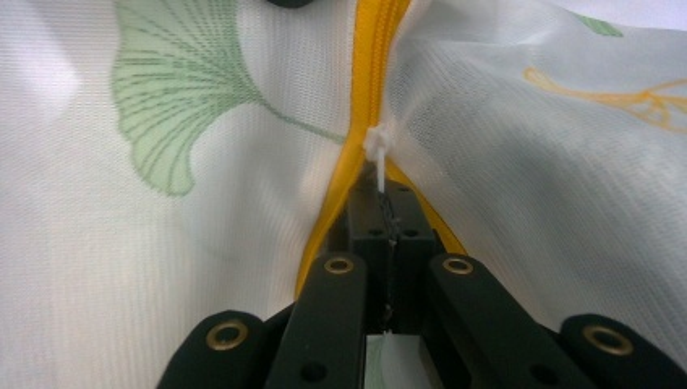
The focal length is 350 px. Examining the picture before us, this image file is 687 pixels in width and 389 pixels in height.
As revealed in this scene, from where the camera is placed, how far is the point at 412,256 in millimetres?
77

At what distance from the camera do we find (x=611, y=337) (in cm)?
5.6
